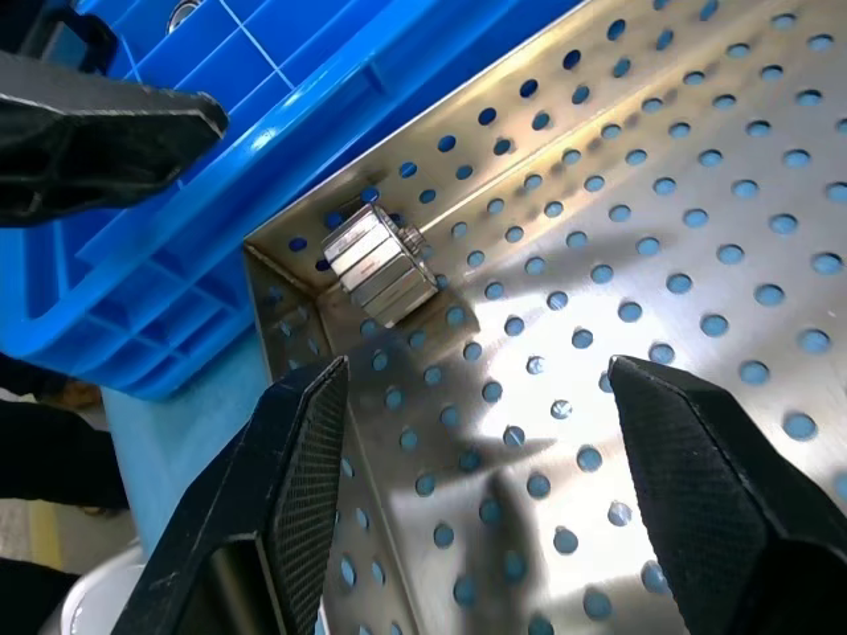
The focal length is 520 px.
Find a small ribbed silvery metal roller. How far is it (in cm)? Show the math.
Pixel: (372, 254)
Endpoints: (349, 220), (418, 306)
Size in pixels = √((418 - 349)² + (306 - 220)²) = 110 px
True size ≈ 3.8 cm
Distance = focal length × true size / size in pixels = 520 × 3.8 / 110 = 18.0 cm
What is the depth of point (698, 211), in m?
0.156
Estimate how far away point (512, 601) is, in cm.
13.5
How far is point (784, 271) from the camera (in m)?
0.139
